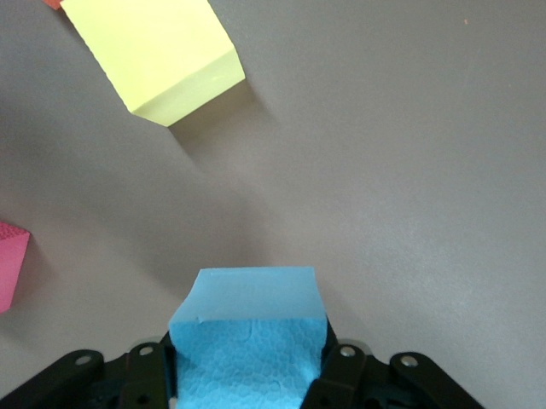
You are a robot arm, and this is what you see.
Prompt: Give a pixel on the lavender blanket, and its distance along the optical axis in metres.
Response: Lavender blanket not visible

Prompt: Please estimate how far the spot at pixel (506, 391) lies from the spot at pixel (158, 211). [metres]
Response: ~0.286 m

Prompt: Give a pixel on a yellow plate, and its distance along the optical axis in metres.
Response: Not in frame

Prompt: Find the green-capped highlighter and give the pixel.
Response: Green-capped highlighter not found

